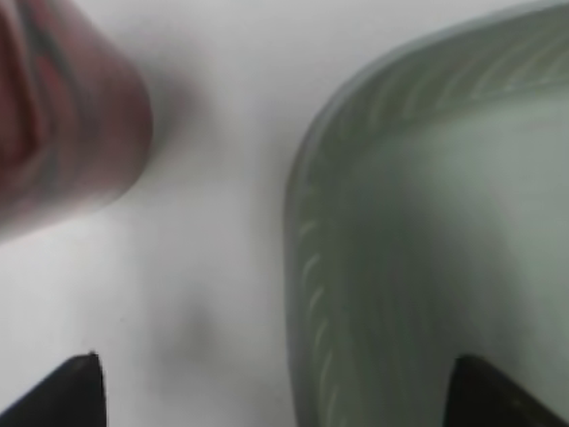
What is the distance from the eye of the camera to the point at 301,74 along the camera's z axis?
19.2 centimetres

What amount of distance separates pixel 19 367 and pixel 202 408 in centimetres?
5.5

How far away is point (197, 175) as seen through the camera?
0.631ft

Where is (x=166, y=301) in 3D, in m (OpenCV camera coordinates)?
(-0.035, 0.026, 0.194)

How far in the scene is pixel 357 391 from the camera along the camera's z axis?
19.3 centimetres

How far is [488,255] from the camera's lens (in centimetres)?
19.1

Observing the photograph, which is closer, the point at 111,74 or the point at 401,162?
the point at 111,74

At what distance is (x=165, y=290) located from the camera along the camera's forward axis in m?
0.194

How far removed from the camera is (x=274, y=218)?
0.195 metres

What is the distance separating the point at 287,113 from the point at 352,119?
0.019m

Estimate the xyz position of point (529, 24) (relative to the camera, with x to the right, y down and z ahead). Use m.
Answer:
(0.069, -0.053, 0.192)

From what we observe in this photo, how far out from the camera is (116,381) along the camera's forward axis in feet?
0.638

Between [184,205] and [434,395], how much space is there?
0.092 metres

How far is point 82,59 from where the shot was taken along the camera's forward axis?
0.344 feet

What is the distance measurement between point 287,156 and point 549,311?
0.087m

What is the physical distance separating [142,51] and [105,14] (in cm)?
1.4

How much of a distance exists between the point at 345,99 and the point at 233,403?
0.314 feet

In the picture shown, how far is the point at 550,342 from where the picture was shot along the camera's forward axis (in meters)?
0.194

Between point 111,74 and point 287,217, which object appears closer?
point 111,74

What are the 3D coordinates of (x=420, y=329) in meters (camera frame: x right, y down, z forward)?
(0.039, 0.033, 0.191)
